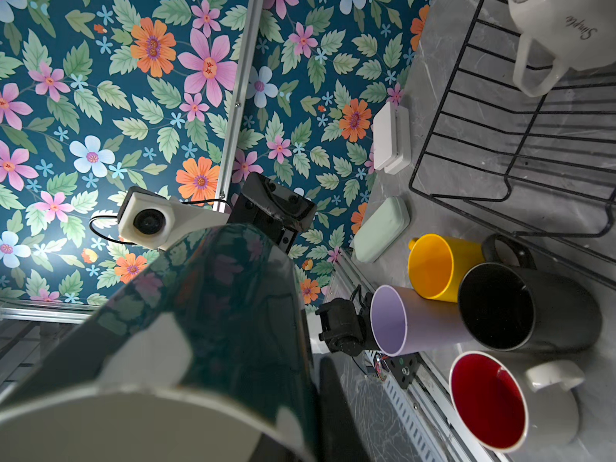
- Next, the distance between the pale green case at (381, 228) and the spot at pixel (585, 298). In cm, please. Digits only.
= 33.2
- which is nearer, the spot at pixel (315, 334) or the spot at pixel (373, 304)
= spot at pixel (373, 304)
